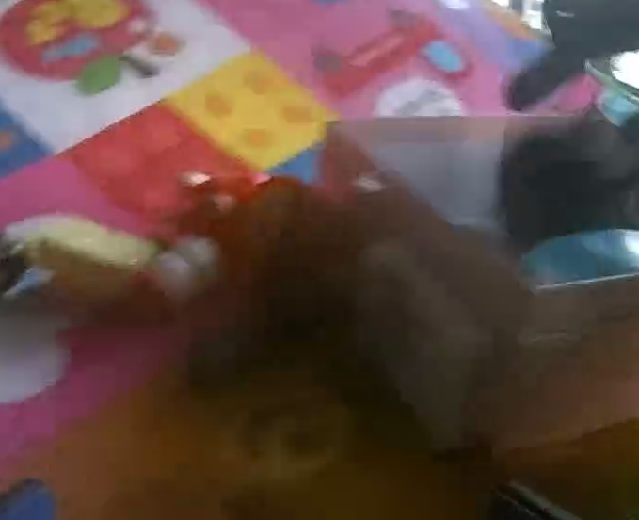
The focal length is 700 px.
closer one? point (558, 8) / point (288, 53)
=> point (558, 8)
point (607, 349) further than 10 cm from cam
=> Yes.
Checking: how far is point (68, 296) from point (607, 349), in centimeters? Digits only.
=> 23.6
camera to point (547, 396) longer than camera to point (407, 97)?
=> No.
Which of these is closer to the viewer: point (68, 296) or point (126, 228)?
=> point (68, 296)
